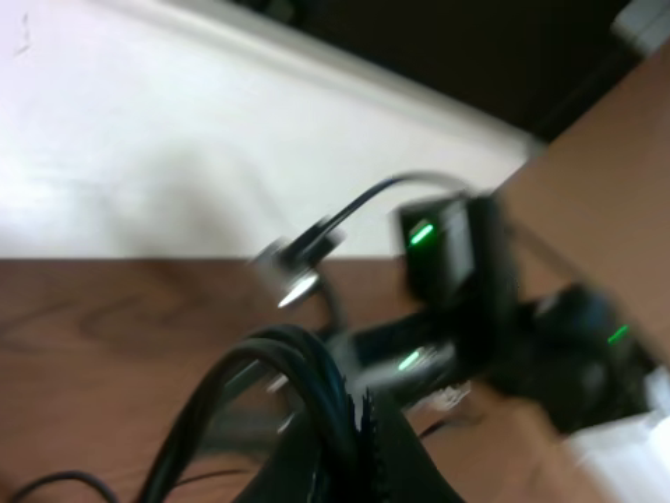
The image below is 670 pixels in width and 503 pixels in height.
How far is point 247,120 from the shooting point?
0.549m

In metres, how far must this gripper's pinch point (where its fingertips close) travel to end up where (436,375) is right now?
0.186

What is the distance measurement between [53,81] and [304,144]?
302 millimetres

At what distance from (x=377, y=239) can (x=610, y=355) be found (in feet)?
2.534

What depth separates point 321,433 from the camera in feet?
0.238

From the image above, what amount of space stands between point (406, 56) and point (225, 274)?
1.500 feet

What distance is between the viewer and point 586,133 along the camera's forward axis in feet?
2.722

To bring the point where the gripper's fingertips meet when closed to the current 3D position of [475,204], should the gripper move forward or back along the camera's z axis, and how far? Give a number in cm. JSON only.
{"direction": "forward", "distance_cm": 15.9}

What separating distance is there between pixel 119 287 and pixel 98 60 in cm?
32.1

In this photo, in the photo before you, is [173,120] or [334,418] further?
[173,120]

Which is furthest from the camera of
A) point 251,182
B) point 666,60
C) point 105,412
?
point 666,60

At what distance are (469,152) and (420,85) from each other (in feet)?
0.681

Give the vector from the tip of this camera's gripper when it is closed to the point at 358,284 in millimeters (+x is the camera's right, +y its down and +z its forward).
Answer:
(46, 35, 855)

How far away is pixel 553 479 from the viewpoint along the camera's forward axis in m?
0.914

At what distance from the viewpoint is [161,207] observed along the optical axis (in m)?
0.611

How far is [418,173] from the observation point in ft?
2.708

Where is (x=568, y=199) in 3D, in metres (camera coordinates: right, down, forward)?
(0.456, -0.102, 0.865)

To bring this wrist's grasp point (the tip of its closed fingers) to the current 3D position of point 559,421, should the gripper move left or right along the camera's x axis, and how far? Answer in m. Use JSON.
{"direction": "right", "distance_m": 0.117}

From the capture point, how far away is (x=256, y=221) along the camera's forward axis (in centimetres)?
73.4

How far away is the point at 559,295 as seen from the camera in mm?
277

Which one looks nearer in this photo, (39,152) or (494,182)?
(39,152)

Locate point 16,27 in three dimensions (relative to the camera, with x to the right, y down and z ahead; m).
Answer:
(-0.254, -0.178, 0.366)

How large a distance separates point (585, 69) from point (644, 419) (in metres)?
0.873

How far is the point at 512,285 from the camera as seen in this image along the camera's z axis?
258 millimetres

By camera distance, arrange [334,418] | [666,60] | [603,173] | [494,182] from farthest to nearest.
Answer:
[494,182], [603,173], [666,60], [334,418]

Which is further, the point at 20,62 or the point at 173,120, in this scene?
the point at 173,120

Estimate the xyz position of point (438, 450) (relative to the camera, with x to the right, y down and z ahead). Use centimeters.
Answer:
(18.2, 34.7, 78.1)
